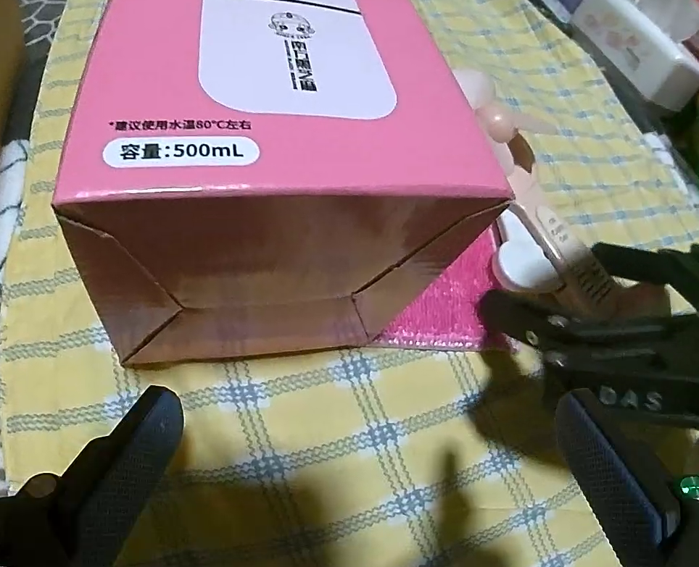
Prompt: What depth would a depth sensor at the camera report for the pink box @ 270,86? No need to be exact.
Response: Approx. 90 millimeters.

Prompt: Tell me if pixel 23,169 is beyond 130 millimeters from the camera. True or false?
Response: True.

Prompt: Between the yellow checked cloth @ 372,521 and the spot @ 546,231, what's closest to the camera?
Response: The yellow checked cloth.

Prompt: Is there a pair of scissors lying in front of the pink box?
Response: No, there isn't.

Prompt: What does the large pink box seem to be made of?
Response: Cardboard

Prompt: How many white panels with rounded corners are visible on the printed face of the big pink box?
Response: There are two white panels.

